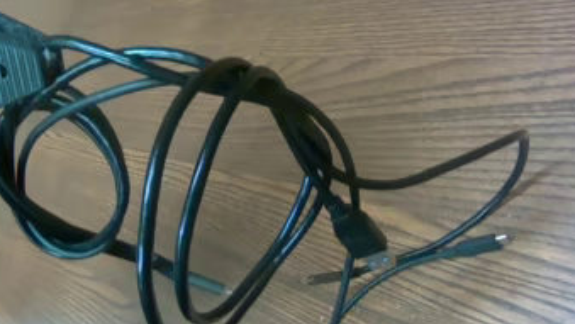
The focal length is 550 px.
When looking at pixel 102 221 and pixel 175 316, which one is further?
pixel 102 221

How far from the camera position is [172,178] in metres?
0.601

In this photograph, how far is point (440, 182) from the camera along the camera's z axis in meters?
0.401

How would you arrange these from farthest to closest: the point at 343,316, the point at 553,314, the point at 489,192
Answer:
the point at 343,316
the point at 489,192
the point at 553,314

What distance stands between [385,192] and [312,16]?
21.1 cm

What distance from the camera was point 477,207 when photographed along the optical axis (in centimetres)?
37.9

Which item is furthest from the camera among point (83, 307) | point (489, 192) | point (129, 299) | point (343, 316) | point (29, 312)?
point (29, 312)

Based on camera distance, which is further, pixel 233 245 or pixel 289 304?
pixel 233 245

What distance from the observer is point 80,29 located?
93.0 cm

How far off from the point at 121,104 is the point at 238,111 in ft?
0.802

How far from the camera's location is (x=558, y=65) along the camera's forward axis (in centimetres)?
38.2

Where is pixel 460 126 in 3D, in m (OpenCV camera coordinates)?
(0.117, -0.024, 0.408)

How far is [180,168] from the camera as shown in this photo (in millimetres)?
598

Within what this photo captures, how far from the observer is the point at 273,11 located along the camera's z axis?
59.2 centimetres

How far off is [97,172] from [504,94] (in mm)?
513

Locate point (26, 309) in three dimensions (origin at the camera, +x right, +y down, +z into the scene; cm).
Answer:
(-36.6, 20.6, 71.5)

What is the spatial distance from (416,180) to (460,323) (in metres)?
0.105

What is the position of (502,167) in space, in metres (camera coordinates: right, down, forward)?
(0.136, 0.004, 0.379)

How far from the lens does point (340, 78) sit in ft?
1.633

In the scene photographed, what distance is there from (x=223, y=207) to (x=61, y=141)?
41.7 cm

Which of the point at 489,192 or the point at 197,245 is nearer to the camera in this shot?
the point at 489,192

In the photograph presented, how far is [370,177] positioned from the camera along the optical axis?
1.439 ft

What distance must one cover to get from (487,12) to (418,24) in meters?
0.054
